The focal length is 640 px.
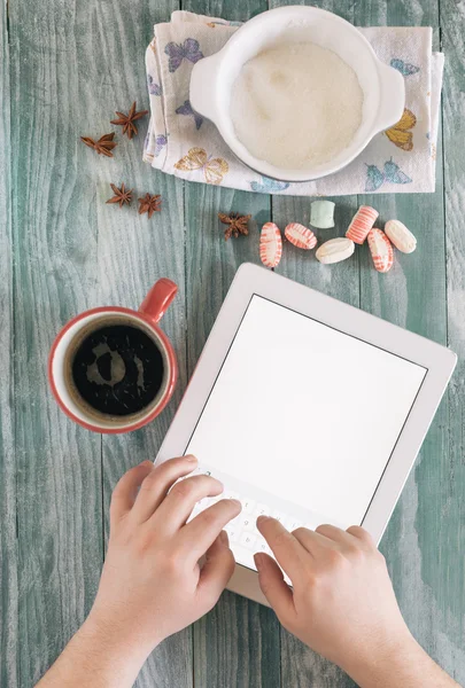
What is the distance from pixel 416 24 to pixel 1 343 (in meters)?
0.61

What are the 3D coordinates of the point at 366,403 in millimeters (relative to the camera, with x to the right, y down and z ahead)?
(145, 64, 688)

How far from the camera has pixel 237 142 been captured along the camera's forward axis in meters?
0.67

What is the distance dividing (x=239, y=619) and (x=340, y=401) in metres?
0.28

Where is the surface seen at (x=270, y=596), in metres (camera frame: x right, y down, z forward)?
(0.03, 0.22, 0.56)

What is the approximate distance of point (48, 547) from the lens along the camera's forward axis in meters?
0.73

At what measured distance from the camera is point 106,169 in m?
0.73

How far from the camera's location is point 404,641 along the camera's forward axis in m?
0.56

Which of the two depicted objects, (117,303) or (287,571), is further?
(117,303)

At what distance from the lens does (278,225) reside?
74 cm

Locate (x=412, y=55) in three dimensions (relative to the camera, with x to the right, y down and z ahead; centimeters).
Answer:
(20, -33, 72)

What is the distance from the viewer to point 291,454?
2.26 ft

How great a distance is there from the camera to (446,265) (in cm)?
75

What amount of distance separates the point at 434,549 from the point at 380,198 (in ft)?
1.36

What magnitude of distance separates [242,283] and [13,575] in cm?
42

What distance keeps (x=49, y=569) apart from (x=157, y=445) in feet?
0.62

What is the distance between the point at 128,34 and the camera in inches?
28.9

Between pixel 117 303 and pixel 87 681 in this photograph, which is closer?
pixel 87 681

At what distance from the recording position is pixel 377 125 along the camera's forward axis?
0.66 meters

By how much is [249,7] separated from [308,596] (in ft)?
2.09

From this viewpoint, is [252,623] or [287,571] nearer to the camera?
[287,571]
